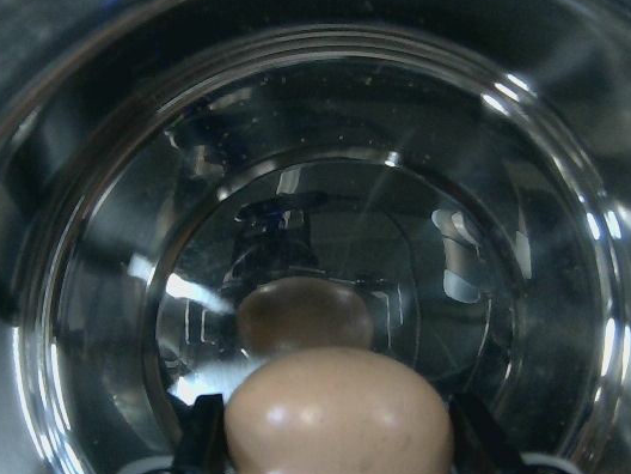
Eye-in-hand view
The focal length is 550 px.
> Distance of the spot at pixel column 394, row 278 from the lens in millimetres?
About 186 millimeters from the camera.
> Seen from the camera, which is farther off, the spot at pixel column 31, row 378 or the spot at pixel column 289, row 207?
The spot at pixel column 289, row 207 is the farther one.
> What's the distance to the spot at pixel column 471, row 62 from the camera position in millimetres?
I'd estimate 156 millimeters.
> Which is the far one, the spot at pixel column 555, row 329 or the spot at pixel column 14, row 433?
the spot at pixel column 555, row 329
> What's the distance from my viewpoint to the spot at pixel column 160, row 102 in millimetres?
I'd estimate 151 millimeters.
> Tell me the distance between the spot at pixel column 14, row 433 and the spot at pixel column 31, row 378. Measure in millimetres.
I'd say 15 millimeters.
